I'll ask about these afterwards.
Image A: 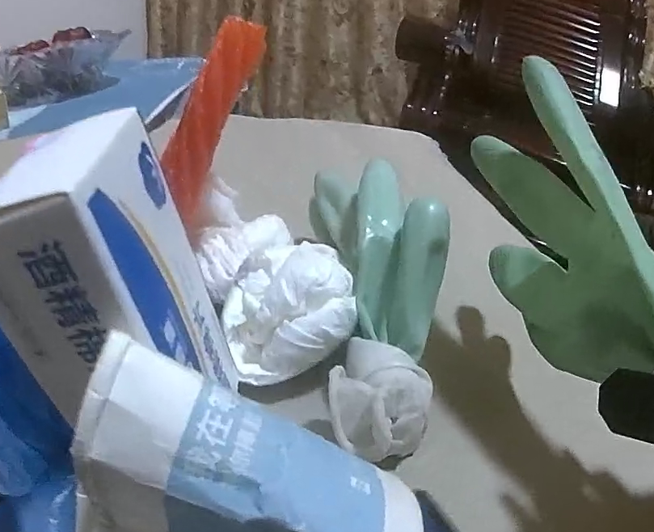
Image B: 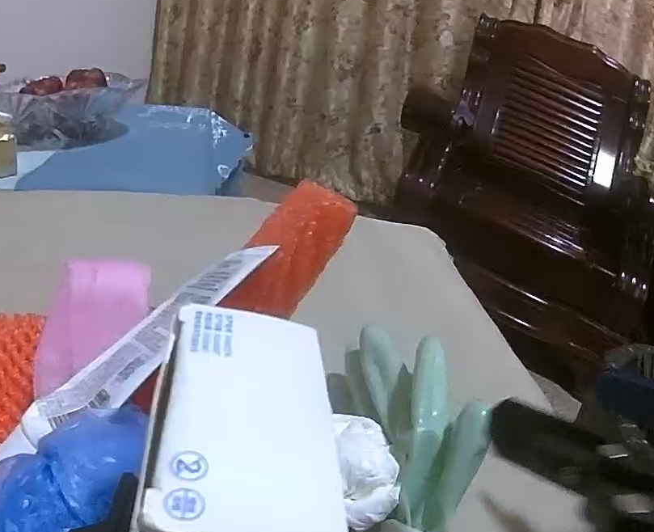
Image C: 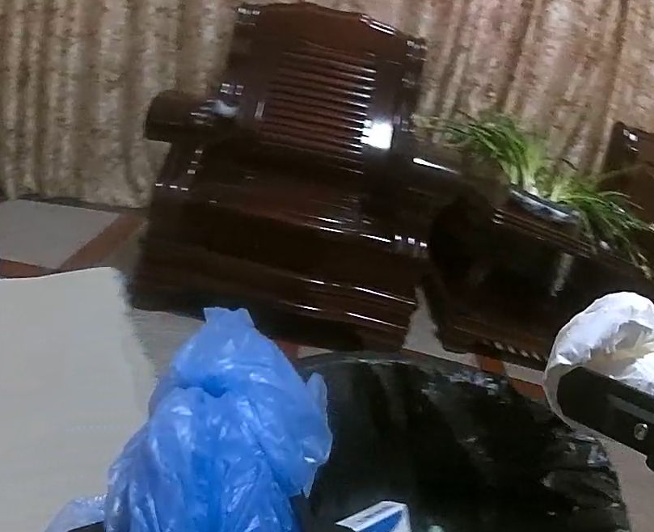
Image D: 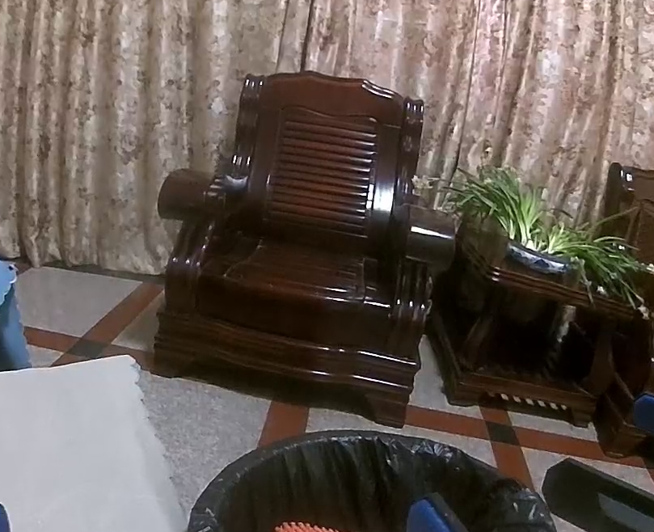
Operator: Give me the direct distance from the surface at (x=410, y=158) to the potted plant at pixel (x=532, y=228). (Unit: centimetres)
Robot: 51.3 centimeters
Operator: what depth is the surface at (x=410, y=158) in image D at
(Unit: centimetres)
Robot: 183.0 centimeters
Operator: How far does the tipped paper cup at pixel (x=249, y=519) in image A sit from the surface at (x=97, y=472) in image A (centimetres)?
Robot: 3.0 centimeters
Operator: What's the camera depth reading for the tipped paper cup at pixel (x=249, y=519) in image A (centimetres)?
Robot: 8.1 centimeters
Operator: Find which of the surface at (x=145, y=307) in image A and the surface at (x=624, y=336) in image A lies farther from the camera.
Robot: the surface at (x=624, y=336) in image A
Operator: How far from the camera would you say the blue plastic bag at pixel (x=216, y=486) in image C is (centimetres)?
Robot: 8.1 centimeters
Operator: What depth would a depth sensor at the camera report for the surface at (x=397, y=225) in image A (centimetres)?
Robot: 17.9 centimeters
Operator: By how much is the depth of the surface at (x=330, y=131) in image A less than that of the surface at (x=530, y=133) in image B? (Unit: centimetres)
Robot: 117.1 centimeters
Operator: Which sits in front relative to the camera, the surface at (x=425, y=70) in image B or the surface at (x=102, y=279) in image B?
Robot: the surface at (x=102, y=279) in image B
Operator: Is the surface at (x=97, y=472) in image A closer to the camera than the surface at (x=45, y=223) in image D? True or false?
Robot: true
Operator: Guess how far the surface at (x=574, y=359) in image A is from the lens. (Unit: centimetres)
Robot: 15.4 centimeters
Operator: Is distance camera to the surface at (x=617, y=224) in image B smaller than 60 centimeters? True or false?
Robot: false
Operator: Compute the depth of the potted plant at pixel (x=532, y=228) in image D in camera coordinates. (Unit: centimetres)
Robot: 163.1 centimeters
